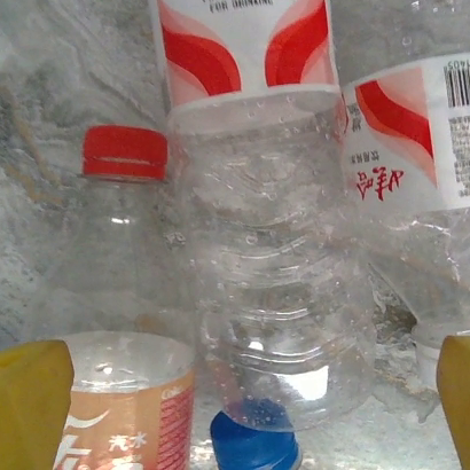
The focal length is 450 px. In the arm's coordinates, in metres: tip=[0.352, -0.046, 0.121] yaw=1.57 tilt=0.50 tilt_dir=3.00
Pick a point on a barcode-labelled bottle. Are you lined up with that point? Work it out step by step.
Barcode-labelled bottle: at (447, 149)
Going straight down, the gripper lands at: (235, 287)
Offset right in the picture ≈ 0.066 m
Offset up in the picture ≈ 0.051 m
Picture right, in the arm's axes = (cos(yaw), sin(yaw)) = (cos(1.57), sin(1.57)) = (0.001, 1.000)
Picture up, in the arm's axes = (-sin(yaw), cos(yaw)) = (-1.000, 0.001)
Move = offset right × picture right + offset up × picture up = 0.066 × (0.001, 1.000) + 0.051 × (-1.000, 0.001) = (-0.051, 0.066) m
Goal = tip + move = (0.352, -0.046) + (-0.051, 0.066) = (0.301, 0.020) m
Length of the move = √((-0.051)² + 0.066²) = 0.083 m
Lined up (within 0.02 m)? 0.083 ≥ 0.02, so no
